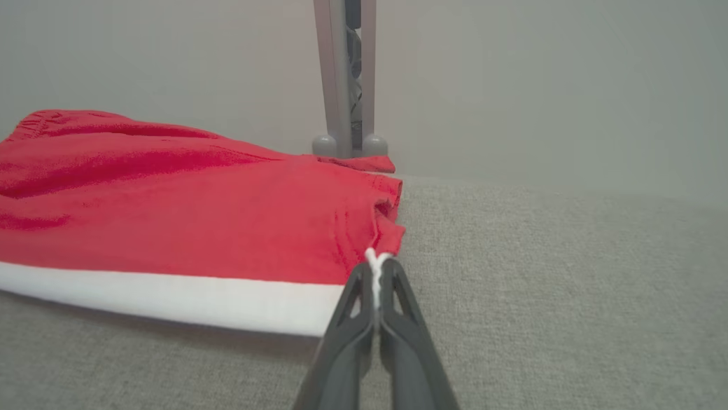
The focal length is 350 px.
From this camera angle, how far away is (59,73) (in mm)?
539

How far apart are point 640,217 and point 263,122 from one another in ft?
1.585

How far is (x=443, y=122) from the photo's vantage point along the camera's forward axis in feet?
1.652

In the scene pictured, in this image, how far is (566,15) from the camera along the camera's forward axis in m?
0.394

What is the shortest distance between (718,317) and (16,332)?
12.94 inches

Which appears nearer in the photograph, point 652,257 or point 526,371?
point 526,371

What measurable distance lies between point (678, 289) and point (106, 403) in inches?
10.49

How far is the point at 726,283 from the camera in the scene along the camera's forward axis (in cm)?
17.1

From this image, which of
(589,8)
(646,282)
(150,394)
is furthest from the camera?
(589,8)

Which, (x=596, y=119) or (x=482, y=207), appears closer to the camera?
(x=482, y=207)

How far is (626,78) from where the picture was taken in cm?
41.9

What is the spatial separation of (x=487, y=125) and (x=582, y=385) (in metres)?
0.417

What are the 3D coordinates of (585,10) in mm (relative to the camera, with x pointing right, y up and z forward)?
(241, 212, 386)

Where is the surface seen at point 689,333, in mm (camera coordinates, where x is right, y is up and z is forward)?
(151, -59, 147)

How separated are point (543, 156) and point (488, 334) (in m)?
0.431

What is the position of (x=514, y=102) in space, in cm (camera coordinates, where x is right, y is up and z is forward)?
(19.7, 13.4, 46.5)

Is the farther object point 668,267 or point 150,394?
point 668,267

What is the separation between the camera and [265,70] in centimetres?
49.0

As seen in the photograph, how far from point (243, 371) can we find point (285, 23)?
431 mm

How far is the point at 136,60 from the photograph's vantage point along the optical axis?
509 mm

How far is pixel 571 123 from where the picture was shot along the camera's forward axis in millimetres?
466

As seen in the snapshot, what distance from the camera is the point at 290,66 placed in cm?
48.3

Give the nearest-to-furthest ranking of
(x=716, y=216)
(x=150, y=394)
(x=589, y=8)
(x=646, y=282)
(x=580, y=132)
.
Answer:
(x=150, y=394) → (x=646, y=282) → (x=716, y=216) → (x=589, y=8) → (x=580, y=132)
